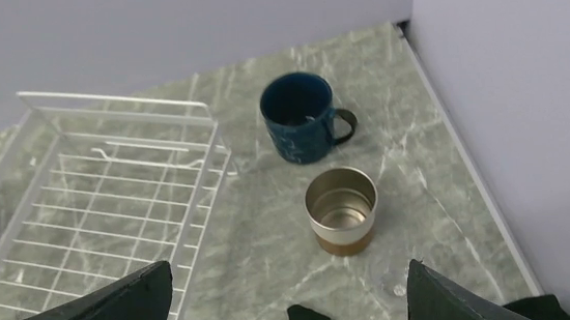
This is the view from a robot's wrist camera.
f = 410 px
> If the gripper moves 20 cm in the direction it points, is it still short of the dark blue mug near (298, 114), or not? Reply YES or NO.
YES
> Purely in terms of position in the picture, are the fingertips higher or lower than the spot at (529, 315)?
higher
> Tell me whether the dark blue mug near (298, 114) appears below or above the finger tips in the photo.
above
